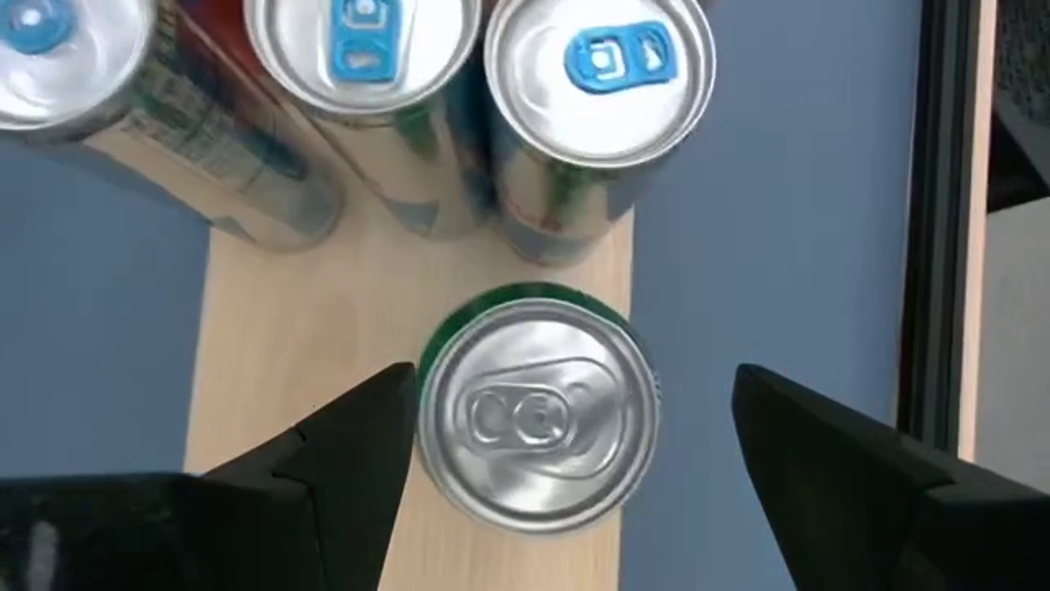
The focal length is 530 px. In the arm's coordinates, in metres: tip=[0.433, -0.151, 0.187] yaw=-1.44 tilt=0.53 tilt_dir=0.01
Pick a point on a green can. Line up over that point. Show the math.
Green can: at (537, 426)
Where the gripper would land: (572, 388)
Error right in the image ≈ -0.008 m
Error up in the image ≈ -0.009 m
Image right, in the arm's axes = (cos(yaw), sin(yaw)) = (cos(-1.44), sin(-1.44)) = (0.130, -0.991)
Image up, in the arm's axes = (-sin(yaw), cos(yaw)) = (0.991, 0.130)
Move = error right × image right + error up × image up = -0.008 × (0.130, -0.991) + (-0.009) × (0.991, 0.130) = (-0.010, 0.007) m
New position = tip + move = (0.433, -0.151) + (-0.010, 0.007) = (0.423, -0.144) m
Distance to move = √((-0.010)² + 0.007²) = 0.012 m
Lined up before moving (within 0.02 m)? 0.012 < 0.02, so yes
